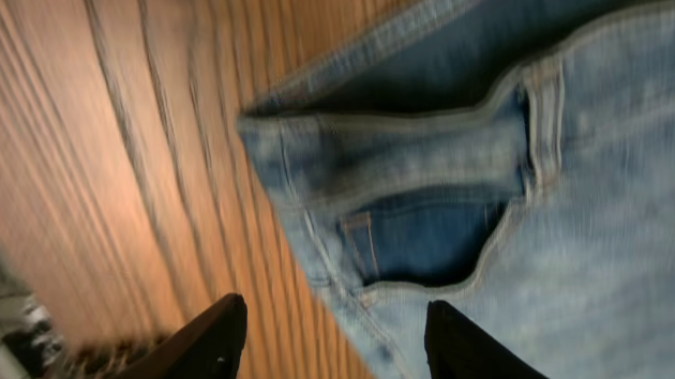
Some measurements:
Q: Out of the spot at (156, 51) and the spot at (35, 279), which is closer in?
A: spot at (156, 51)
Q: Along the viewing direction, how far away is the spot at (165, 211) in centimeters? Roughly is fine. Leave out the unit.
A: 15
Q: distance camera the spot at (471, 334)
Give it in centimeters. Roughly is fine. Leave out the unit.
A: 7
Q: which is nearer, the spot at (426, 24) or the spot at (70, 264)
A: spot at (426, 24)
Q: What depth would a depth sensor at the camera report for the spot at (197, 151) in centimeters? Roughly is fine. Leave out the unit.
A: 14
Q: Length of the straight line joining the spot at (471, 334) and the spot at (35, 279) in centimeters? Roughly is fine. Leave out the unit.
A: 19
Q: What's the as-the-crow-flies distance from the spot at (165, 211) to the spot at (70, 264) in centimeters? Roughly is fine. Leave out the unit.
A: 5
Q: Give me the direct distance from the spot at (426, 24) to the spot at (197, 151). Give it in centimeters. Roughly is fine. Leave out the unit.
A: 10
